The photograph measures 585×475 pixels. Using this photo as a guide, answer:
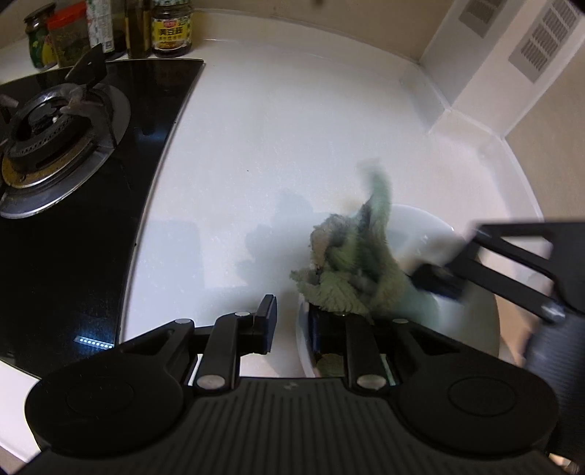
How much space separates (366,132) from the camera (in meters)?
0.323

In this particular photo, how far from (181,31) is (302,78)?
0.638ft

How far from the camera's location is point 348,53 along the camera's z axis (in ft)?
1.270

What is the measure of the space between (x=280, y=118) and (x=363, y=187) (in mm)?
123

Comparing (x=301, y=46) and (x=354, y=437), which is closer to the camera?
(x=354, y=437)

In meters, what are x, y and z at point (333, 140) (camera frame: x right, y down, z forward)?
(0.046, -0.112, 0.297)

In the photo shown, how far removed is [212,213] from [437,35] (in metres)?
0.475

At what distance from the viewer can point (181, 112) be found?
0.860 ft

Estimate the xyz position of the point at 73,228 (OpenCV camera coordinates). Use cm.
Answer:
(-18.3, -0.9, 17.3)

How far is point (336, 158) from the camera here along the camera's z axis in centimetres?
28.5

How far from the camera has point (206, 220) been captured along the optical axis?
0.704 ft

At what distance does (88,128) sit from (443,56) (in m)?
0.508

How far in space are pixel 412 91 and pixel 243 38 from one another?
30.8 cm

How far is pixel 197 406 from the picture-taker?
5.1 centimetres

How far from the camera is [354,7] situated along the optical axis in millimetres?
312

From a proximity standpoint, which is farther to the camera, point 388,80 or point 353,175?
point 388,80

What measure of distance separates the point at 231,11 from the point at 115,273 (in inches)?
16.45

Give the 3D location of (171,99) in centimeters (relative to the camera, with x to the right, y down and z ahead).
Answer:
(-14.1, -16.1, 26.4)

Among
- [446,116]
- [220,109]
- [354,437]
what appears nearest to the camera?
[354,437]

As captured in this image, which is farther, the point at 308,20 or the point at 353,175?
the point at 308,20

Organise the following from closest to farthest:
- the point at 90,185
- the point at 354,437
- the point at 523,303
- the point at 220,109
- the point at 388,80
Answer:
the point at 354,437 < the point at 523,303 < the point at 90,185 < the point at 220,109 < the point at 388,80

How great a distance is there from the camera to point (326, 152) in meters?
0.285

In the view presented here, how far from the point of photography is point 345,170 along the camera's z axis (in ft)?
0.917
